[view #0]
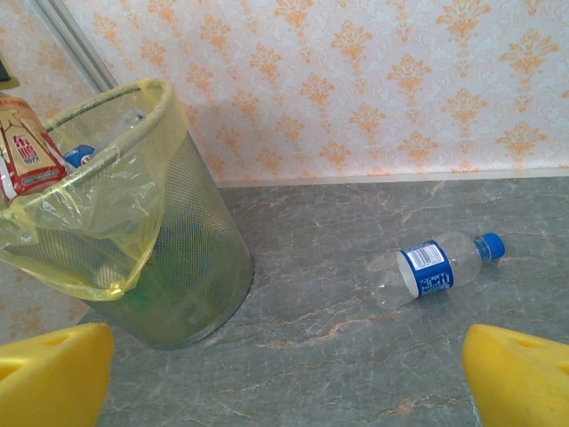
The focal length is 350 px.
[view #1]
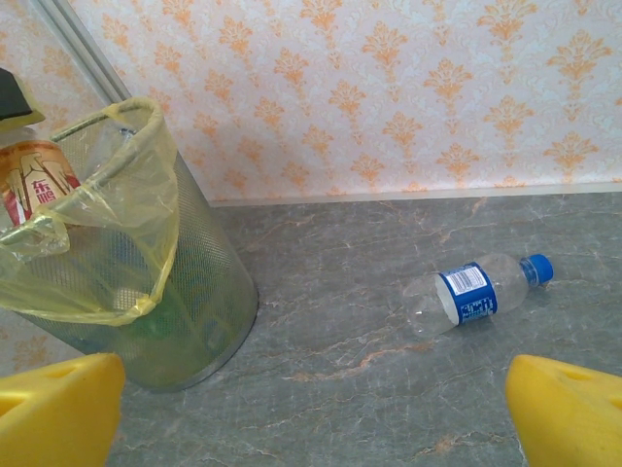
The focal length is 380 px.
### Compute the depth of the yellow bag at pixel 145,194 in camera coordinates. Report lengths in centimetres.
32.5 cm

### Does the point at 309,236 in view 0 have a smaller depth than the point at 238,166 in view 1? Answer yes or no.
Yes

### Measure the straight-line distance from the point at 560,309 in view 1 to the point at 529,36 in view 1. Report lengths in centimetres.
30.5 cm

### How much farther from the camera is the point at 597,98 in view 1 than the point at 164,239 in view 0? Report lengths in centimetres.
7.6 cm

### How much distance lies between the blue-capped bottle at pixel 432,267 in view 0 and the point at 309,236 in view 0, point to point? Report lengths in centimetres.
21.5 cm

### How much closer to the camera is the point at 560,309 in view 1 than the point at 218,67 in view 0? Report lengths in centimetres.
21.3 cm

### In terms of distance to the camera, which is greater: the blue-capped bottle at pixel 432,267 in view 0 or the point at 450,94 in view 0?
The point at 450,94 in view 0

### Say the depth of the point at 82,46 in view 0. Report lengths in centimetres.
64.7 cm

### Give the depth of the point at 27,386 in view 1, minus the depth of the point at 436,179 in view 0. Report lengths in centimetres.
-47.8 cm

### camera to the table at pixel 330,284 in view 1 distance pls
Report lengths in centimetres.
52.2 cm

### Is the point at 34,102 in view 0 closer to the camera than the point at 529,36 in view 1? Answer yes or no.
No

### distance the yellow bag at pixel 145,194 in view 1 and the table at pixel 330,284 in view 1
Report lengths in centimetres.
27.8 cm

